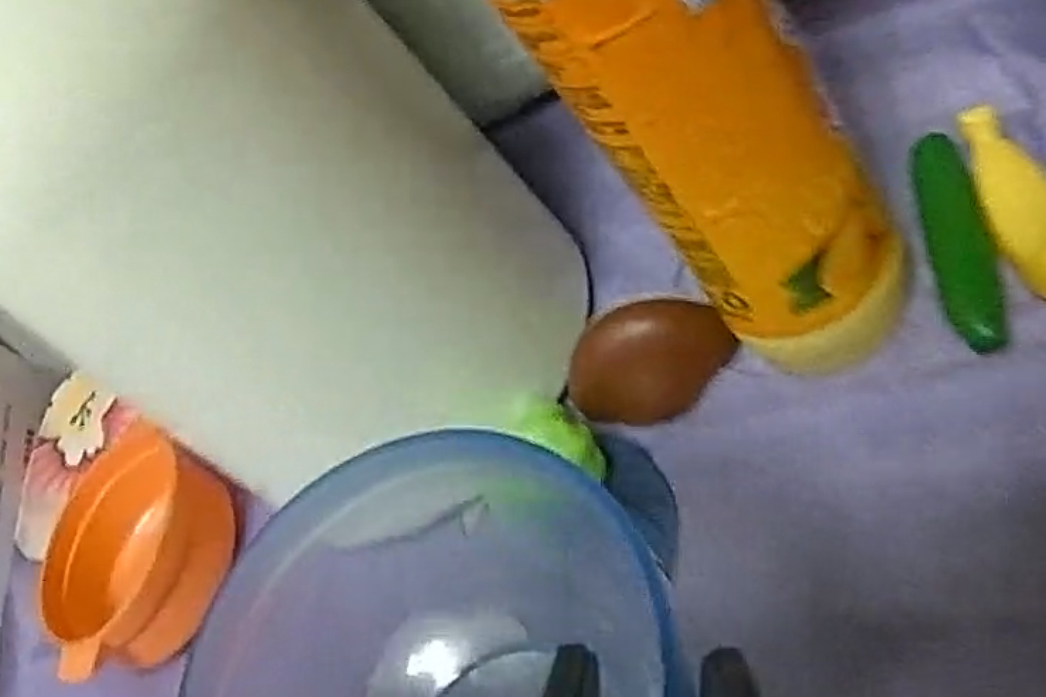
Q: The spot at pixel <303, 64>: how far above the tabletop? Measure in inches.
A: 5.2 inches
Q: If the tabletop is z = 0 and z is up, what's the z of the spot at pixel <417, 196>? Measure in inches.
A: 3.1 inches
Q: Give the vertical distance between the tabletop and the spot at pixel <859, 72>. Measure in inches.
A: 0.0 inches
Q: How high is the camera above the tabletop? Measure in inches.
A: 9.2 inches
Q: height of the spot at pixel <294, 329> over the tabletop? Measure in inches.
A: 3.4 inches
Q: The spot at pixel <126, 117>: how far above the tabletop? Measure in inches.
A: 6.4 inches
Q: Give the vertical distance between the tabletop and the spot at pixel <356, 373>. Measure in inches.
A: 2.4 inches
